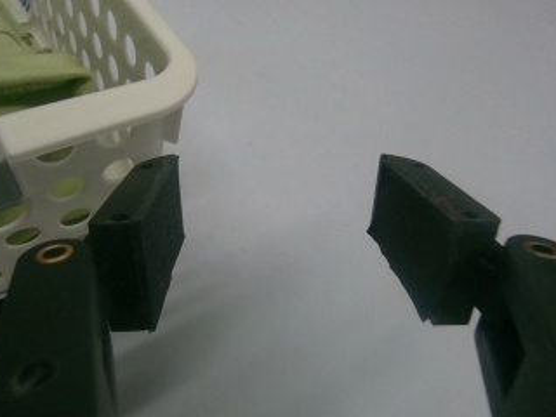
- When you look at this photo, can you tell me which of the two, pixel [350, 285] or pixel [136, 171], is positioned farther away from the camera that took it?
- pixel [350, 285]
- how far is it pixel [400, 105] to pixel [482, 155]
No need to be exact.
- 2 in
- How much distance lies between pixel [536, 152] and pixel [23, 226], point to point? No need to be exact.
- 11 in
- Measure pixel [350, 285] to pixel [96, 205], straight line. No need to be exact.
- 4 in
